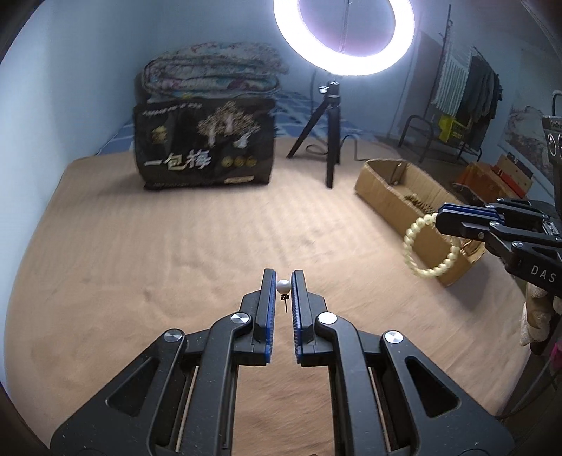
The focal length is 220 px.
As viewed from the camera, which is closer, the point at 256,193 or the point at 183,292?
the point at 183,292

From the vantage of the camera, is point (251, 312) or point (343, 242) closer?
point (251, 312)

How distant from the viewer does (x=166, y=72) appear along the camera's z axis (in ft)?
2.34

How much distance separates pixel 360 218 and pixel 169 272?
29.3cm

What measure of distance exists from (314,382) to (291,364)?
0.03 metres

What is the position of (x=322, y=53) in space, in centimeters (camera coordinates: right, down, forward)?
(6.9, -28.4, 28.0)

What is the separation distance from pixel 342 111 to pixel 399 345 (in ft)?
6.49

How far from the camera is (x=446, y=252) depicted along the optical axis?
235mm

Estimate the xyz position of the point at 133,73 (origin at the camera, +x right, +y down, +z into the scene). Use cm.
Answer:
(-68.0, -68.0, 64.0)

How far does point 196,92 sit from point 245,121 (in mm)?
794

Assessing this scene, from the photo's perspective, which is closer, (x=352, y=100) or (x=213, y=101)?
(x=213, y=101)

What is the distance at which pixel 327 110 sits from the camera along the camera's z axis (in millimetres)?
363

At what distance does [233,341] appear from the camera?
6.9 cm

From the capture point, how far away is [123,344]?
145mm

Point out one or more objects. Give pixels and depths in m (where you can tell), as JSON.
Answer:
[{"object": "cardboard box", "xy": [383, 196], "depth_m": 0.324}, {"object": "clothes rack", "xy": [460, 105]}, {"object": "bracelet", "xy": [428, 273]}, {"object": "black tripod", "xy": [330, 140], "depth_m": 0.381}, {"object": "white pearl earring", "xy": [283, 287]}, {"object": "black snack bag", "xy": [204, 151], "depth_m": 0.317}]

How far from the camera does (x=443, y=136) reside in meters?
1.59

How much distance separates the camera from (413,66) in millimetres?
1419

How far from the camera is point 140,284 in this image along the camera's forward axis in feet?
0.66
